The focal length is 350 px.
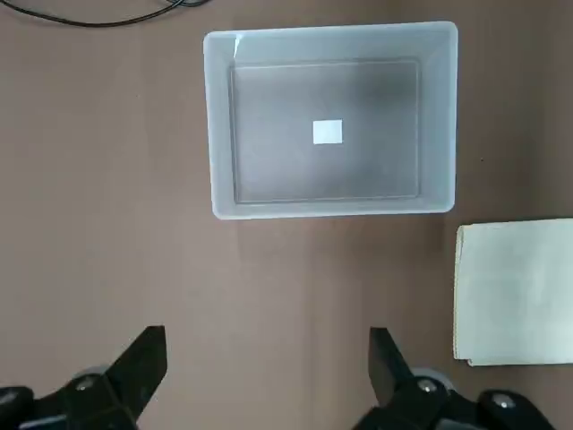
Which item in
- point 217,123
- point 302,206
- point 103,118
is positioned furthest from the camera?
point 103,118

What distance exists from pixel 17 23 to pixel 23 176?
239 millimetres

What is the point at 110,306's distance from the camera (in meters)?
0.595

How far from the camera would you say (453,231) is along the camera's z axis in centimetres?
56.7

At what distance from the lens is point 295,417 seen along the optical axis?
0.609m

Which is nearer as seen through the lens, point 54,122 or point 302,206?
point 302,206

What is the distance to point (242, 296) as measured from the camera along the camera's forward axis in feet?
1.928

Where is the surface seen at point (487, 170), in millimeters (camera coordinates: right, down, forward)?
(321, -79, 555)

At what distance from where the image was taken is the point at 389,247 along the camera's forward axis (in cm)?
57.2

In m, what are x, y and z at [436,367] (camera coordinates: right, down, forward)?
(0.255, 0.254, 0.593)

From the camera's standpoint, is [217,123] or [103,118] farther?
[103,118]

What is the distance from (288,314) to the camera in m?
0.589

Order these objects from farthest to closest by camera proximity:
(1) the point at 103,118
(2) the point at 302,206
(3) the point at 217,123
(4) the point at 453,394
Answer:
(1) the point at 103,118 > (2) the point at 302,206 > (3) the point at 217,123 > (4) the point at 453,394

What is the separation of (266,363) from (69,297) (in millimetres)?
359

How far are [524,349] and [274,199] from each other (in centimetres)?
48.8

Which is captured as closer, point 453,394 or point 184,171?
point 453,394

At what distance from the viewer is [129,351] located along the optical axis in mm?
118

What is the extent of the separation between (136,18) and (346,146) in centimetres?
38.6

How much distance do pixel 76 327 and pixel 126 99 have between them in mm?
399

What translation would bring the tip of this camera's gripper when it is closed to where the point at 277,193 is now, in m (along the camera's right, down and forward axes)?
(-0.010, -0.093, 0.411)

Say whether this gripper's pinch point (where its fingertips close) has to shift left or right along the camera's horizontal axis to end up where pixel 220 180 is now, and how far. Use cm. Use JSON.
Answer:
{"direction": "left", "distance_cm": 8.8}

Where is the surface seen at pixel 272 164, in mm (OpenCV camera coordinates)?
(-25, -90, 562)

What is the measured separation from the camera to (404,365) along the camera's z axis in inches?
4.35

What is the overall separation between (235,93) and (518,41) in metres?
0.447

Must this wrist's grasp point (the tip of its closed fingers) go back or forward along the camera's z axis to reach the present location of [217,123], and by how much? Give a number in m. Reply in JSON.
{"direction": "forward", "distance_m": 0.328}

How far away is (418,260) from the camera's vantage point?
57.3cm

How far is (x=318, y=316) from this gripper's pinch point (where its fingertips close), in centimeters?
45.1
